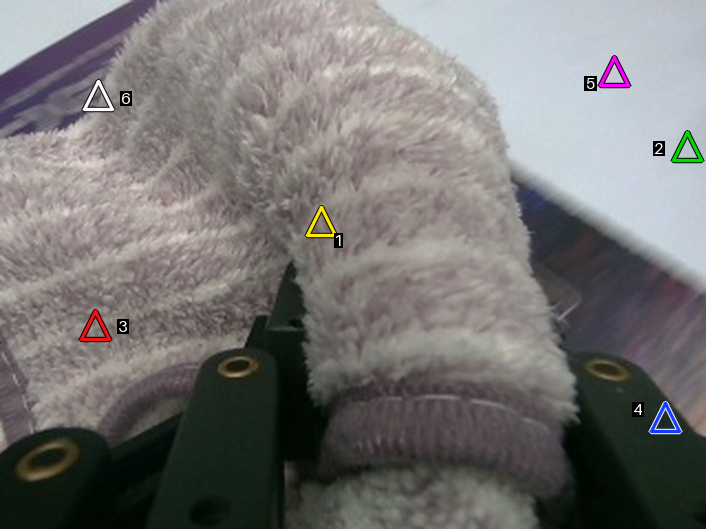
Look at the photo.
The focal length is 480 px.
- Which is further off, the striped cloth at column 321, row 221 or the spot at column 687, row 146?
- The spot at column 687, row 146.
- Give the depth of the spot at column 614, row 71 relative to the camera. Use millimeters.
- 172 millimetres.
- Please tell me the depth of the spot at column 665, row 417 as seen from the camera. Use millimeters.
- 61 millimetres.
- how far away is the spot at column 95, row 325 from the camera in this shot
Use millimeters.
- 103 millimetres.
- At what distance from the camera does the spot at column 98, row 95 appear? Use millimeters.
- 160 millimetres.
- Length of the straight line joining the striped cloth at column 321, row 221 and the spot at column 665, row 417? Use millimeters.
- 52 millimetres.
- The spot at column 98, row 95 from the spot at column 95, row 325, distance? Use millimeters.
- 95 millimetres.
